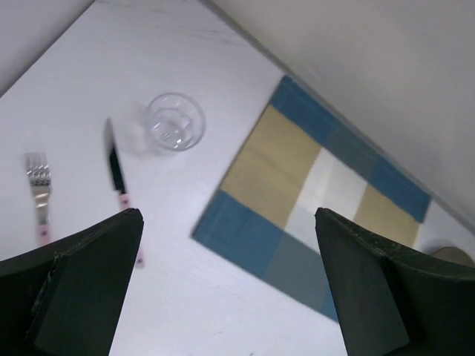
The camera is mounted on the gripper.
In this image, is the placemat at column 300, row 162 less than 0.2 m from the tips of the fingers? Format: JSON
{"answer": false}
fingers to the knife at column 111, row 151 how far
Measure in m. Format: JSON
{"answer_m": 0.355}
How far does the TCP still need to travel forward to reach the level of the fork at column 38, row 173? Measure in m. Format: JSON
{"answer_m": 0.182}
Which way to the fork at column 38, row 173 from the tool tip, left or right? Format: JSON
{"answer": "left"}
